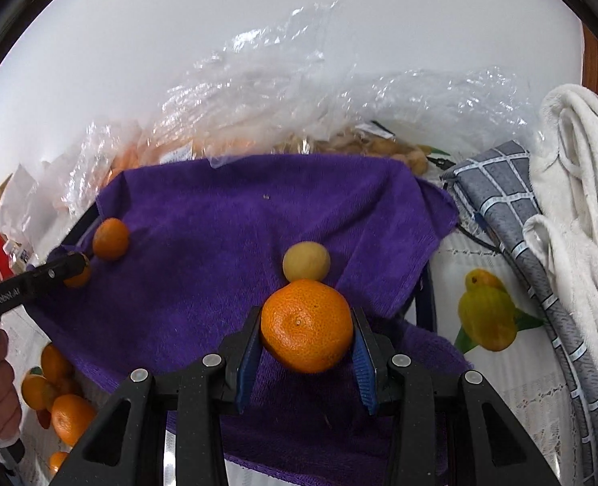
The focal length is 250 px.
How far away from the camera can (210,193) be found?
0.23 metres

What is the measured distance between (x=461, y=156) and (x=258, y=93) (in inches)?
9.24

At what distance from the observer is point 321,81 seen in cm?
20.3

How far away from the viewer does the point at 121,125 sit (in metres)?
0.27

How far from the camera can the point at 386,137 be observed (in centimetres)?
21.4

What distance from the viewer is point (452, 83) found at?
0.14 meters

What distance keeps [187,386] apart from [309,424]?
64 mm

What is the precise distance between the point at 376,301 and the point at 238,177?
16.3 centimetres

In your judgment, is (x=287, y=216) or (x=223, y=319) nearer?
(x=223, y=319)

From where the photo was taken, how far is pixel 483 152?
177mm

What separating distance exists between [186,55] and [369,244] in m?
0.33

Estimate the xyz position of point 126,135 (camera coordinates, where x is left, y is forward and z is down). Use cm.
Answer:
(24.4, 26.4, -15.3)

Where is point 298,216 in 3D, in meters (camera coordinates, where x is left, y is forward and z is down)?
(0.001, 0.190, -0.020)

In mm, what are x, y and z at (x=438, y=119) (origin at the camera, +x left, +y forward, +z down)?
(-118, 168, -106)

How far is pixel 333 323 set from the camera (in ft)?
0.31

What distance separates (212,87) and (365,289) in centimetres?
27.5

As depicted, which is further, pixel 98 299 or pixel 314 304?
pixel 98 299

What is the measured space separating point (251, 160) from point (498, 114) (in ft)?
0.70

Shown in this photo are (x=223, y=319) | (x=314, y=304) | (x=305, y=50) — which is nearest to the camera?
(x=314, y=304)

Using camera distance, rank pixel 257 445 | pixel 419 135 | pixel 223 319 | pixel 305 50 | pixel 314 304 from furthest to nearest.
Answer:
pixel 419 135
pixel 305 50
pixel 223 319
pixel 314 304
pixel 257 445

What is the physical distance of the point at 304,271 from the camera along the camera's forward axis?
135mm

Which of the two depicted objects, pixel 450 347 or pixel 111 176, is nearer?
pixel 450 347

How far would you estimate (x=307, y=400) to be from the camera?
101 mm
